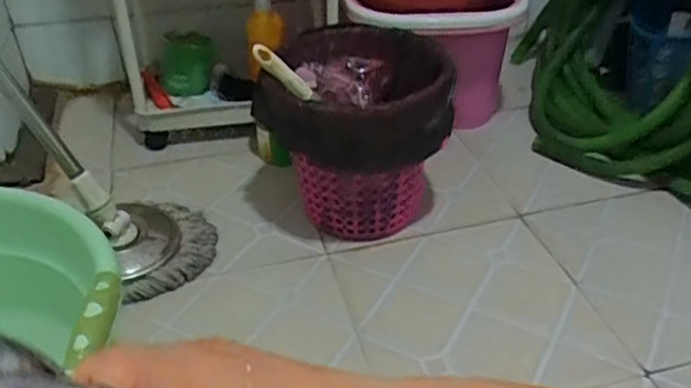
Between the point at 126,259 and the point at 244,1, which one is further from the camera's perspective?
the point at 244,1

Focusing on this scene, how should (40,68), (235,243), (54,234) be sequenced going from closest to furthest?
(54,234) → (235,243) → (40,68)

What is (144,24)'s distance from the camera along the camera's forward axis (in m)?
1.138

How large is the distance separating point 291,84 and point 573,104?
505mm

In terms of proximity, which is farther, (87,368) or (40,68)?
(40,68)

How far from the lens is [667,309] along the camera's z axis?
2.635ft

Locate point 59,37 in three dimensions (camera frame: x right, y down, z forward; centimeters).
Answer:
(-52.8, -28.8, 116.5)

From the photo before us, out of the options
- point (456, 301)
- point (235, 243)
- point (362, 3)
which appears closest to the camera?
point (456, 301)

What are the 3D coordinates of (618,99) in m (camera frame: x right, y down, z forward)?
(0.495, -0.171, 1.145)

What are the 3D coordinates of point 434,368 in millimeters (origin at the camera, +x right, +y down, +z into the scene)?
(104, 202, 732)

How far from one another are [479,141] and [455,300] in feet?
1.326

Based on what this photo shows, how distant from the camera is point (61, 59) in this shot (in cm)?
119.0

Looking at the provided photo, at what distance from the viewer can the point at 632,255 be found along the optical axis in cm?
84.4

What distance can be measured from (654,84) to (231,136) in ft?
2.490

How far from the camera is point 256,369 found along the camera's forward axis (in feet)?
0.774

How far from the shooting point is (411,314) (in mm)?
777

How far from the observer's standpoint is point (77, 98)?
1167 mm

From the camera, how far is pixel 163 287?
2.607ft

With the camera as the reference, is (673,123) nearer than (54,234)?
No

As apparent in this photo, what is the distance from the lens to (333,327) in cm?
80.3

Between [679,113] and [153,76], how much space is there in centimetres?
87.0

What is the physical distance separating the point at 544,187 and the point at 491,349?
0.319 meters

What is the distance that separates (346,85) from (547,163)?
0.368m
